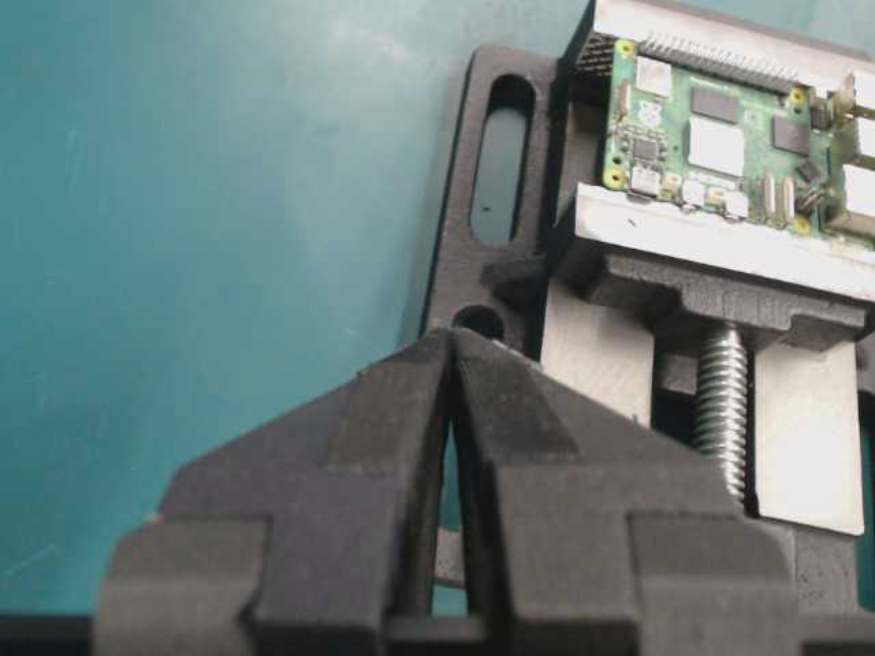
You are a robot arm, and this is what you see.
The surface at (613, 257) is five centimetres above the table.
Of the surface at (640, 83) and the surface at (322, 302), the surface at (640, 83) is higher.
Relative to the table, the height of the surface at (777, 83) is six centimetres.
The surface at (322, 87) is zero centimetres above the table.
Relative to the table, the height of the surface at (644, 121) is six centimetres.
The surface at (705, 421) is four centimetres above the table.
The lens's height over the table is twenty-six centimetres.
